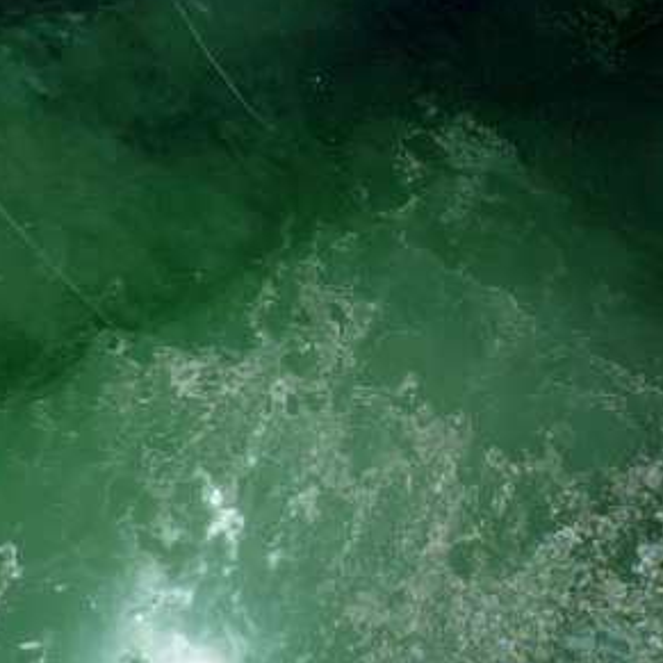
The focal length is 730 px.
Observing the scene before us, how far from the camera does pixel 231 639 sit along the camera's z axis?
2.23 m

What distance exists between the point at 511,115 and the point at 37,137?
2635 mm

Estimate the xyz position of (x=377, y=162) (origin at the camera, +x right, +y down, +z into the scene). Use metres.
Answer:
(0.24, -0.83, 3.61)

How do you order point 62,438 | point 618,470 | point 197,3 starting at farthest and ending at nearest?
1. point 197,3
2. point 618,470
3. point 62,438

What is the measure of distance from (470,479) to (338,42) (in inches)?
99.9

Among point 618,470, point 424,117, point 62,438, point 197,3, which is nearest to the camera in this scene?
point 62,438

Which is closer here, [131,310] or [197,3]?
[131,310]

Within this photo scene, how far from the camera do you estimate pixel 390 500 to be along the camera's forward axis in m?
2.61

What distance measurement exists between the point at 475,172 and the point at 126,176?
185 cm

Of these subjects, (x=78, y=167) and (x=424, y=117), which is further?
(x=424, y=117)

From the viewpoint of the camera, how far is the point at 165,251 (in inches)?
117

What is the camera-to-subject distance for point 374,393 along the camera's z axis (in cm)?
289

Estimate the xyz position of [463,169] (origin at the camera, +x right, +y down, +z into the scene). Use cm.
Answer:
(73, -88, 394)

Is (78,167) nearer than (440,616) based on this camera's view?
No

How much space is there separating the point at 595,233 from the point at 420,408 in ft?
5.41

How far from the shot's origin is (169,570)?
2.32m

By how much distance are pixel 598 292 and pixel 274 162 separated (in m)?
1.69

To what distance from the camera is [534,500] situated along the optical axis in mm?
2722

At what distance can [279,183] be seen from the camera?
3351mm

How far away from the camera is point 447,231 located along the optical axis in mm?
3593

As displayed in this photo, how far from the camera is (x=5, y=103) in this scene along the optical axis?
3008 millimetres

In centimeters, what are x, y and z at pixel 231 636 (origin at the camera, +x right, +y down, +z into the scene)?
(-30, 93, 223)

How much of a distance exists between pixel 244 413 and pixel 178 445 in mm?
267
